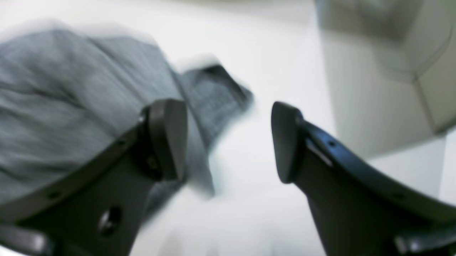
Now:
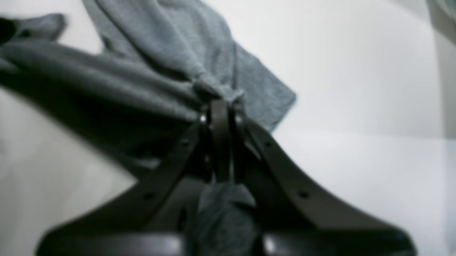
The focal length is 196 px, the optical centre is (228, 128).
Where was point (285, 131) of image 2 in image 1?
[148, 232]
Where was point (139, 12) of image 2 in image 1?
out of view
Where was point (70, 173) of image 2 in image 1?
out of view
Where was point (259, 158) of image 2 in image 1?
on the gripper
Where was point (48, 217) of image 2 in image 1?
out of view
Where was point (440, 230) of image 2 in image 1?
out of view
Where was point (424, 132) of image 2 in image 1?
hidden
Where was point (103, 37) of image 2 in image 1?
out of view
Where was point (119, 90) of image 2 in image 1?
out of view
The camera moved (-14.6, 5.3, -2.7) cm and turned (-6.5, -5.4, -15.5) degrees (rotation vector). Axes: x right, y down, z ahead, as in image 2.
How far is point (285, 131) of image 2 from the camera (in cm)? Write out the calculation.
Same point in image 1: (148, 232)
Lens distortion: small
Without the rotation = (148, 232) rotated by (6.5, 5.4, 15.5) degrees = (152, 182)
Parallax in x = 152 - 285 = -133 px
Pixels from centre = 152 - 228 = -76 px
Depth = (focal length * move right - pixels from centre * move ahead) / parallax = (196 * (-14.6) - (-76) * (-2.7)) / (-133) = (-2861.6 - 205.2) / (-133) = -3066.8 / (-133) = 23.1 cm
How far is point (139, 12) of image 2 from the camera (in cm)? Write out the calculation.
Same point in image 1: out of view, so can't triangulate
Estimated depth: about 22.0 cm
